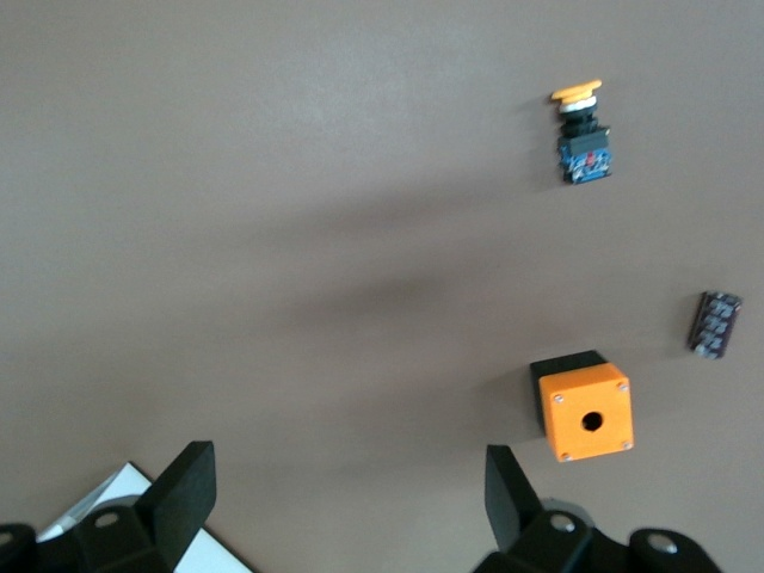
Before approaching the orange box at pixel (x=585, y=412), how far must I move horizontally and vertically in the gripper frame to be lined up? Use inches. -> 8 right, 3 down
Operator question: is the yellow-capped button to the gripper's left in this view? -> no
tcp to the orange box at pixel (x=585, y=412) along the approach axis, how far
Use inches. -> 10
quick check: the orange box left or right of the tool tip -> right
